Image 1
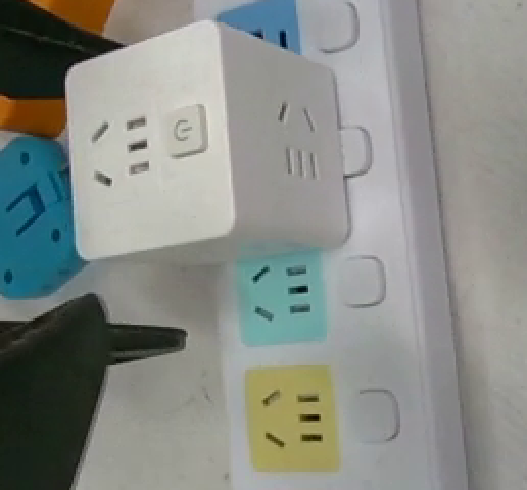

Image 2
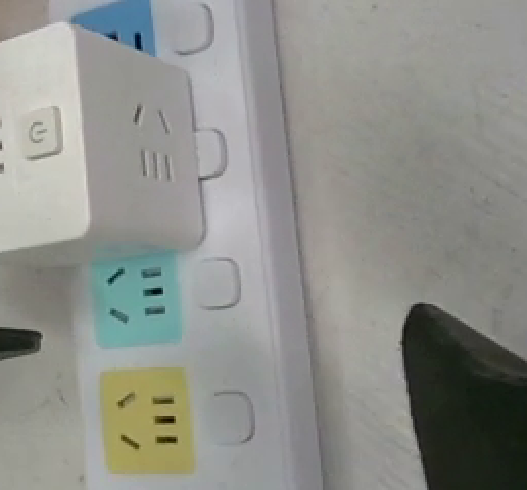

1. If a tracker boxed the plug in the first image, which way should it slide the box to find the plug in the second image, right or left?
left
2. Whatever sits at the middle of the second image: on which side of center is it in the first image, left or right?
right
